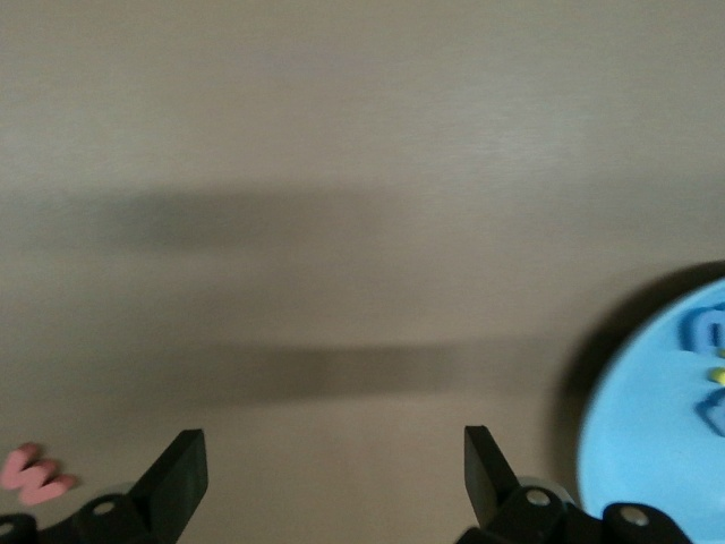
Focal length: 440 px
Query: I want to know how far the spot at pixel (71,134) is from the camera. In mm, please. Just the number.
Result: 214
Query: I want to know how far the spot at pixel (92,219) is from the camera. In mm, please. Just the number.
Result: 222
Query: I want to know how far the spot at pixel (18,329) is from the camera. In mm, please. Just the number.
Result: 233
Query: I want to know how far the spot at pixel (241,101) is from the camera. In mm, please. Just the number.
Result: 212
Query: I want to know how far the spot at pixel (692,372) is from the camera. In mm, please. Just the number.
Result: 239
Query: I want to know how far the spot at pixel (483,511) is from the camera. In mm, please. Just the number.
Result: 124
